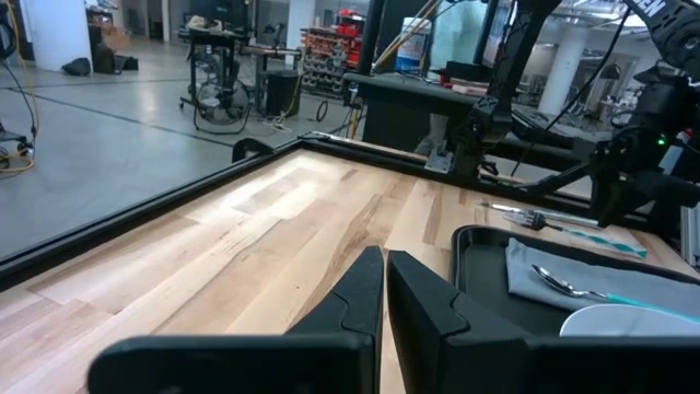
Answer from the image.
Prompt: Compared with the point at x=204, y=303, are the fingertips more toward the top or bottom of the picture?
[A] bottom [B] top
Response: B

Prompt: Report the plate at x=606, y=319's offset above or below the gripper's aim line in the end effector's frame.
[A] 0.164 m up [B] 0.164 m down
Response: B

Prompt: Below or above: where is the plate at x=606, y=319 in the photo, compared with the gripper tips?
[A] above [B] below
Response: B

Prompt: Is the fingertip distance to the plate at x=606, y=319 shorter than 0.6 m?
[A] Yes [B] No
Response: A

